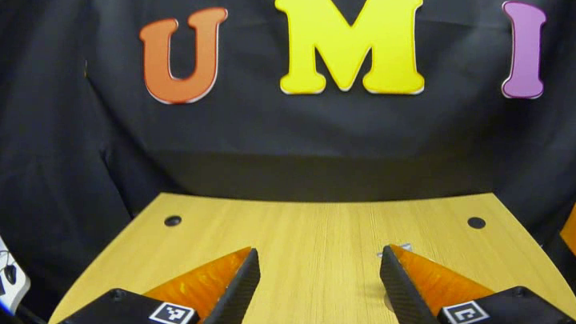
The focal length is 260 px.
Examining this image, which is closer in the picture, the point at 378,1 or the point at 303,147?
the point at 378,1

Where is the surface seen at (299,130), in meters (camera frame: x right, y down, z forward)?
(0.019, -0.060, 0.428)

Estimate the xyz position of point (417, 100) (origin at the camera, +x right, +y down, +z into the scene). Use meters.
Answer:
(0.209, -0.114, 0.368)

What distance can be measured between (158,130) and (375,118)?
0.412m

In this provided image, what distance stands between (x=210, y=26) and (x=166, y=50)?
0.098 meters

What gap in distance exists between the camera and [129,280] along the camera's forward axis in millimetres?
332

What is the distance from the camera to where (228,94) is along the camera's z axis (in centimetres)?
41.1

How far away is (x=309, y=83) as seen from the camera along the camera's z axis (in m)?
0.385

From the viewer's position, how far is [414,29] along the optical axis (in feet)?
1.012

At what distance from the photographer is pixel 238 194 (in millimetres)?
529

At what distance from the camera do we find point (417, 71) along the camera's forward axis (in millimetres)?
344

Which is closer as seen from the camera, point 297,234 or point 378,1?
point 378,1

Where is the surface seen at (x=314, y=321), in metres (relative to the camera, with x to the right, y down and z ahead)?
(0.025, 0.238, 0.275)

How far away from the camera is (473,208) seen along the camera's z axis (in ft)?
1.404

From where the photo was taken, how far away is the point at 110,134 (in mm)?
509

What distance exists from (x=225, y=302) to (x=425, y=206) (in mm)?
487

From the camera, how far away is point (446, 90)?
13.73 inches

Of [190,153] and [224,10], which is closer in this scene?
[224,10]

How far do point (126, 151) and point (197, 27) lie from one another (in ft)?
1.216

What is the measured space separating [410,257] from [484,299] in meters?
0.057

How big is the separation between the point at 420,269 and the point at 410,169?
0.375 metres
